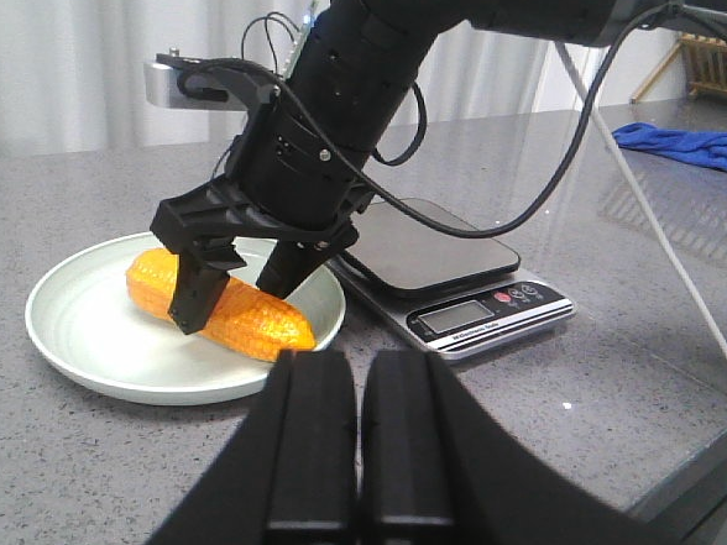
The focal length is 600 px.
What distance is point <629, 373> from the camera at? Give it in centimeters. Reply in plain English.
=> Measured from the camera, point <629, 373> is 41.4 centimetres away.
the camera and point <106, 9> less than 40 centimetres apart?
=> No
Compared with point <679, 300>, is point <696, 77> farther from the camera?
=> Yes
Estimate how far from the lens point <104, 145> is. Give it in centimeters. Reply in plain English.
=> Point <104, 145> has a depth from the camera of 70.9 centimetres.
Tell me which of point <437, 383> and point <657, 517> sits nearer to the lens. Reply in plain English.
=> Checking point <437, 383> against point <657, 517>, the one with less depth is point <437, 383>.
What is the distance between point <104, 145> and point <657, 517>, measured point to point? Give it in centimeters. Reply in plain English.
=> The estimated distance from point <657, 517> to point <104, 145> is 65.7 centimetres.
